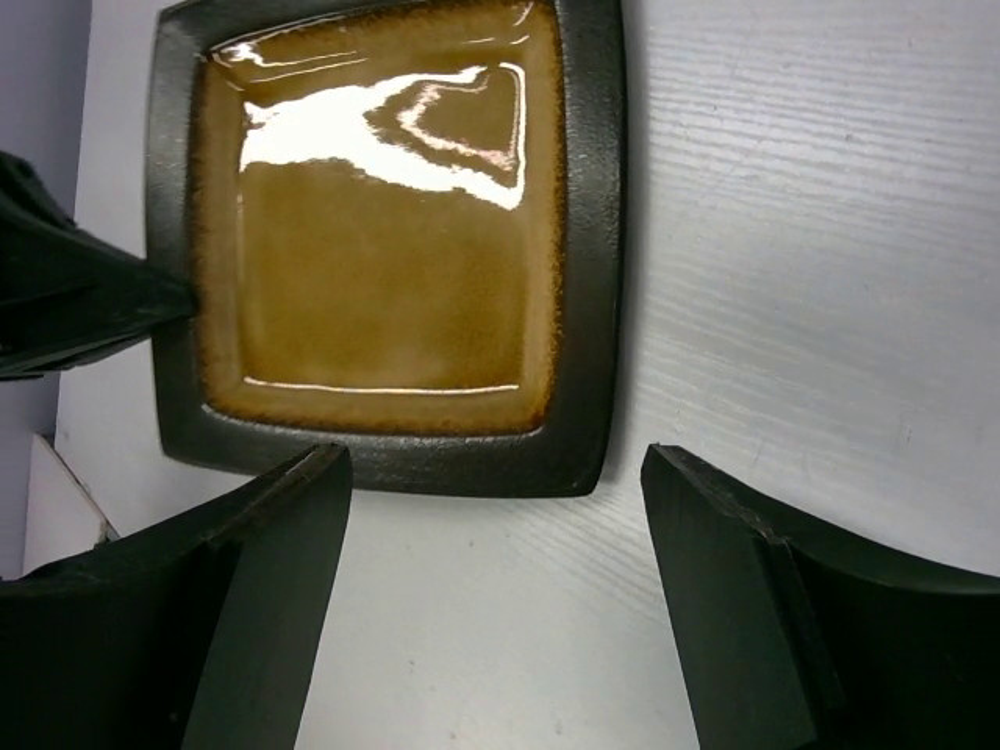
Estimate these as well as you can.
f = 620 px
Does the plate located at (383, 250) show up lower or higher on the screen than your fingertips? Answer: higher
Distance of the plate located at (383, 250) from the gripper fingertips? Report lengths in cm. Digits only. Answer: 12.7
